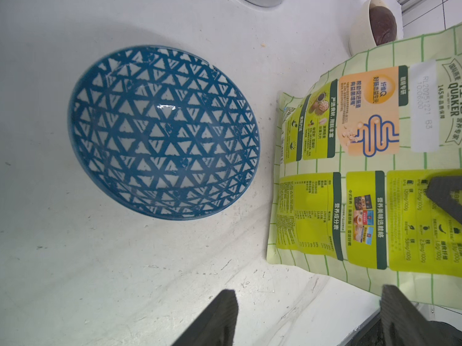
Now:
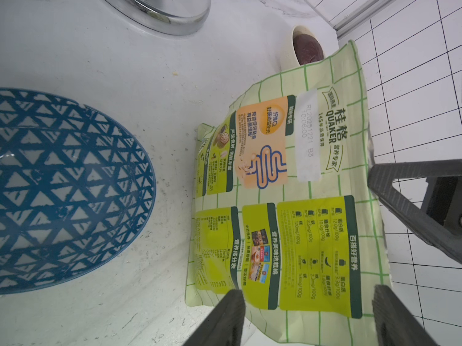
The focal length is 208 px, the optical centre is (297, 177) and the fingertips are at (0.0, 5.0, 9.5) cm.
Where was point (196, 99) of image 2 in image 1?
[278, 71]
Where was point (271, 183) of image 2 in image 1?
[380, 152]
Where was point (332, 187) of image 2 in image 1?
[452, 159]
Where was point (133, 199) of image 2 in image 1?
[238, 157]
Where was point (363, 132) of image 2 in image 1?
out of view
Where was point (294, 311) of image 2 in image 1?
[406, 272]
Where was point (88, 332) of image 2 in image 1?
[199, 268]
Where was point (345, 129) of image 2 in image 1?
out of view
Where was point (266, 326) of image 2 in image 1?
[370, 284]
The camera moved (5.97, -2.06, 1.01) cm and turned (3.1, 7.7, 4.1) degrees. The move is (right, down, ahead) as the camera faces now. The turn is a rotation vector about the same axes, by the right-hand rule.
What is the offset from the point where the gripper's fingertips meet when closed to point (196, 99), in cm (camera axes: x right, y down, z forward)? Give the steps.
Match in image 1: (278, 71)
Lens distortion: small
With the camera's turn undone = (278, 71) rotated by (-3.1, -7.7, -4.1) degrees = (243, 85)
Disparity in x = 243 - 196 = 47 px
Pixels from centre = 243 - 297 = -54 px
Depth = (focal length * move right - pixels from centre * move ahead) / disparity = (208 * 5.97 - (-54) * 1.01) / 47 = (1241.76 - (-54.54)) / 47 = 1296.3 / 47 = 27.6 cm
Right of the camera ~ -13.6 cm
Down from the camera ~ -9.8 cm
From the fingertips = (right, down, depth) - fingertips = (-13.6, -9.8, 27.6) - (0.0, 5.0, 9.5) = (-13.6, -14.8, 18.1) cm
Between the fingers? no
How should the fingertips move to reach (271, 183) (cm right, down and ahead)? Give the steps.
Match in image 1: (380, 152)
Lens distortion: small
With the camera's turn undone = (380, 152) rotated by (-3.1, -7.7, -4.1) degrees = (347, 160)
Disparity in x = 347 - 271 = 76 px
Pixels from centre = 347 - 297 = 50 px
Depth = (focal length * move right - pixels from centre * move ahead) / disparity = (208 * 5.97 - 50 * 1.01) / 76 = (1241.76 - 50.5) / 76 = 1191.26 / 76 = 15.7 cm
Right of the camera = (x - centre x) * depth / focal length = (271 - 297) * 15.7 / 208 = -2.0 cm
Down from the camera = (y - centre y) * depth / focal length = (183 - 177) * 15.7 / 208 = 0.5 cm
From the fingertips = (right, down, depth) - fingertips = (-2.0, 0.5, 15.7) - (0.0, 5.0, 9.5) = (-2.0, -4.5, 6.2) cm
Between the fingers? no
